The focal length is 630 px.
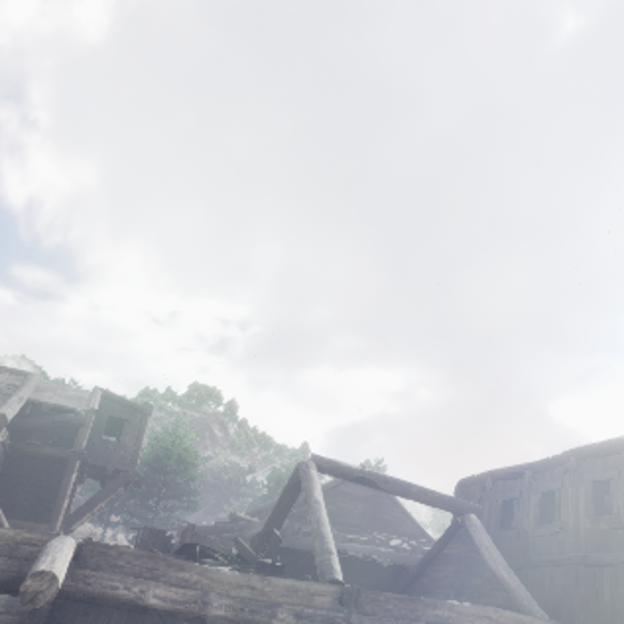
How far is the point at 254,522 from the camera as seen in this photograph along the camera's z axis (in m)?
31.9

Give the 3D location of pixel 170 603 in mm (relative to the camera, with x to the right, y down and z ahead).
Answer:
(-2071, 4637, 10740)

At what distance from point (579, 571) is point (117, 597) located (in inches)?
452

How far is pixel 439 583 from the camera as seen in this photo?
17403mm

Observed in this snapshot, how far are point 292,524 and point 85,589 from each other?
18.0 meters

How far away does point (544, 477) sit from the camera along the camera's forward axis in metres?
18.4

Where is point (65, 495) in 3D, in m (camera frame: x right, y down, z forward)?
(-8.74, 6.89, 25.98)

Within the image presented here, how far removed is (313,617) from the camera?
11201 millimetres

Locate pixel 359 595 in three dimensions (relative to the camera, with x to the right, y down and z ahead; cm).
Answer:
(99, 517, 1161)

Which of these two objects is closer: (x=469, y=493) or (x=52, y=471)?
(x=469, y=493)

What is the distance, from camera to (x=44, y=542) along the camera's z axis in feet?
35.1

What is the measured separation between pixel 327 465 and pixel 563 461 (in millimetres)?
6918

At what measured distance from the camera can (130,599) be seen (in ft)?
34.8

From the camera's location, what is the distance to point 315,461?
17.1 metres

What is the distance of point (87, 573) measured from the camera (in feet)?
34.8

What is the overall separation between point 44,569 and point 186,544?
4.87m

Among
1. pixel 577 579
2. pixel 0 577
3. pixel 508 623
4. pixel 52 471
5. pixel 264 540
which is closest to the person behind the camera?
pixel 0 577

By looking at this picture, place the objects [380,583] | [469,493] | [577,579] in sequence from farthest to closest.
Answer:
1. [469,493]
2. [380,583]
3. [577,579]

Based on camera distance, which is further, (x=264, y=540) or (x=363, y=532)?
(x=363, y=532)

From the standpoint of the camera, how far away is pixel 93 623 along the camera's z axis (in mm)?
10475

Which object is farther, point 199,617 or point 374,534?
point 374,534

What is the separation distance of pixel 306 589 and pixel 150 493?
1455 inches

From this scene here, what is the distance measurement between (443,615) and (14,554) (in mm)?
7279
